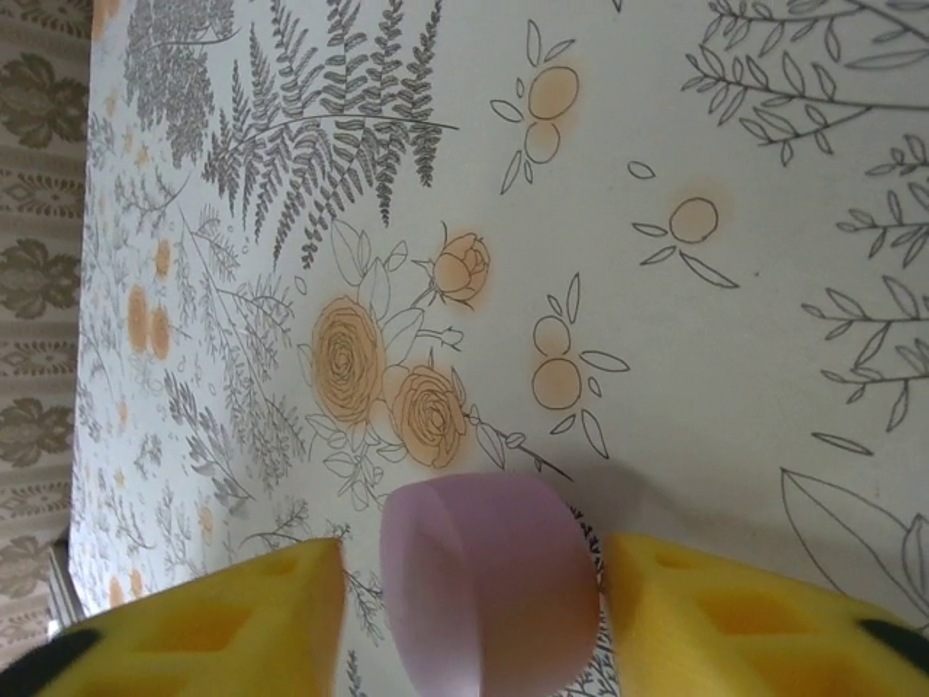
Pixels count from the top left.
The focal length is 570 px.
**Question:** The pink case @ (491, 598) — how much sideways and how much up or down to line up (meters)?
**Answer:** right by 0.003 m / down by 0.008 m

